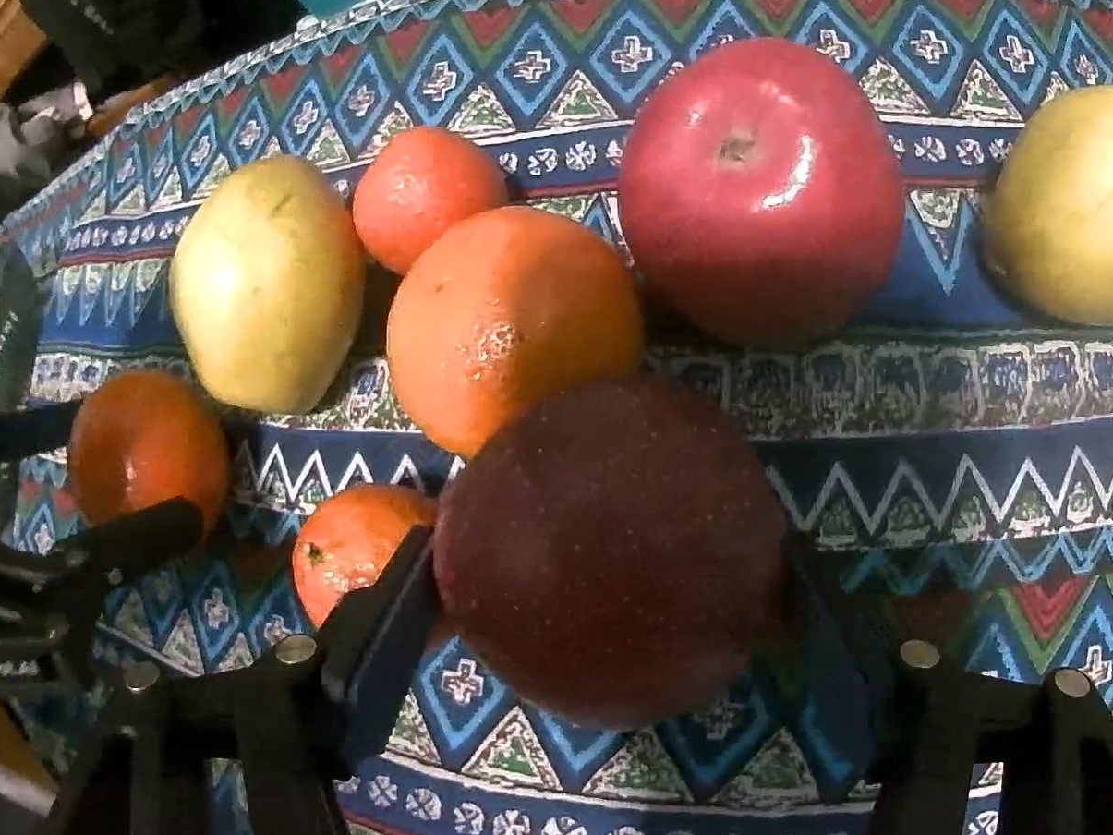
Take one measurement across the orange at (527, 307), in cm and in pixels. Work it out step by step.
Physical size ≈ 6.0 cm
Edge pixels: (390, 377), (621, 260)
Apparent size = sqrt((621 - 390)^2 + (377 - 260)^2) = 259 px
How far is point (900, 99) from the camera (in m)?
0.155
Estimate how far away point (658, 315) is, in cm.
16.1
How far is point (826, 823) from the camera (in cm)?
11.0
